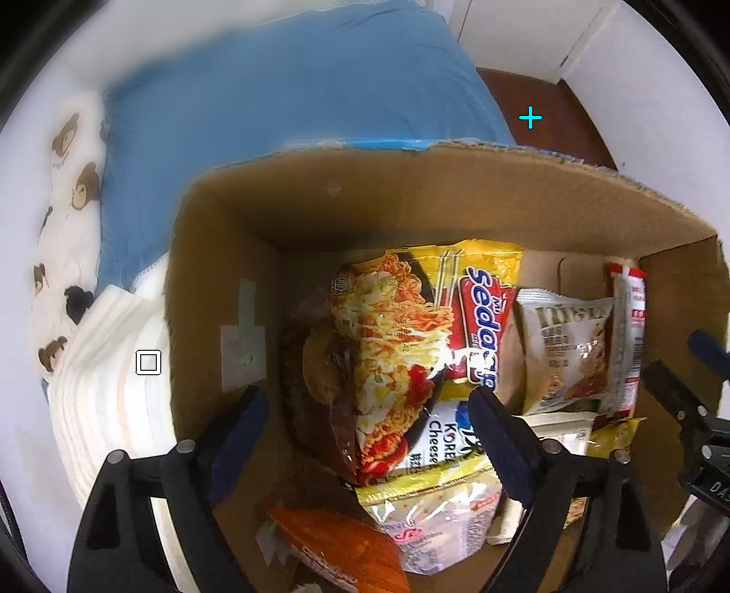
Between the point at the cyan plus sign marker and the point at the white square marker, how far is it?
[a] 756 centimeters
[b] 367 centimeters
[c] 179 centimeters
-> c
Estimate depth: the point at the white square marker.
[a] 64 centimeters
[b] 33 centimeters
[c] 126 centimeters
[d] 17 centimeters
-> d
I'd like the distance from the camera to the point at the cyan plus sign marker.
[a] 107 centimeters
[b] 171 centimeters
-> a
